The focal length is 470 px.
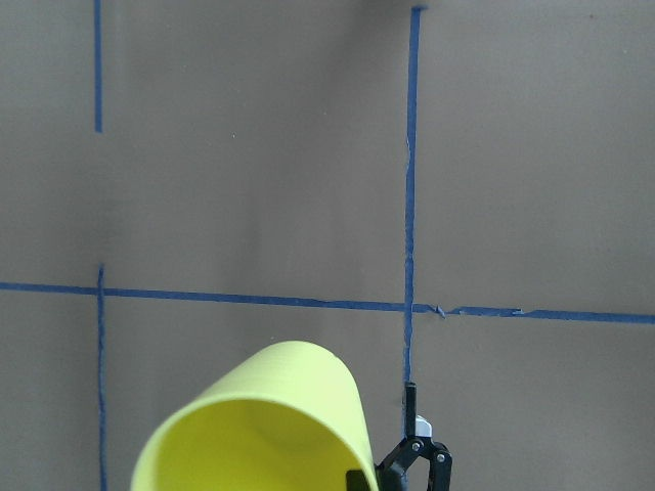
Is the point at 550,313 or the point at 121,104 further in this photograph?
the point at 121,104

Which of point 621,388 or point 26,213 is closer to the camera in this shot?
point 621,388

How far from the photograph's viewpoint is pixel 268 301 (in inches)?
23.03

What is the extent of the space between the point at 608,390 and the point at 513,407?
0.103 metres

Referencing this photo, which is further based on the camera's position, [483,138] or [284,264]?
[284,264]

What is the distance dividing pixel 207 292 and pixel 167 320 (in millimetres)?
67

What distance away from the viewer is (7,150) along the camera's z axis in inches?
25.05

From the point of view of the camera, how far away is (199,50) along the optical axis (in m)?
0.584

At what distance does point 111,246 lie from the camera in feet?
2.027

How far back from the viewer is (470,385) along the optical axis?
0.547m

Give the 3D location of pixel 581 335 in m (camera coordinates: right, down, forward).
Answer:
(0.280, 0.101, 0.524)

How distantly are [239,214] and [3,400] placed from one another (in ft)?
1.430

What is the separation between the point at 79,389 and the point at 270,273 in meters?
0.314

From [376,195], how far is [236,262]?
191 millimetres

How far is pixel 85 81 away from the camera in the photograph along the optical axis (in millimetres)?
612

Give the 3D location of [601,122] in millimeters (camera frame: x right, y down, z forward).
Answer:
(294, -132, 510)

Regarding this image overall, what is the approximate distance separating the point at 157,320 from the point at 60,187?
0.719ft

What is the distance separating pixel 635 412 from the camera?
20.39 inches

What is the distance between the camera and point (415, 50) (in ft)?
1.770

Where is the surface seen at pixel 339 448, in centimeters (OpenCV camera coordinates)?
(0.5, 10.7, 24.7)

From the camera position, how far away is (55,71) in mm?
618
